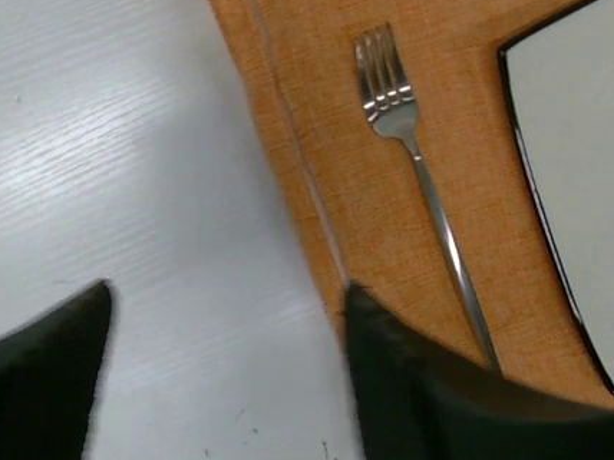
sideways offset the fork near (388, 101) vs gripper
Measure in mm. 77 millimetres right.
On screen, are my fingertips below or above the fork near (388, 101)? Below.
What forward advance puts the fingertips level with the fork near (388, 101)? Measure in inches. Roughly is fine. 6 inches.
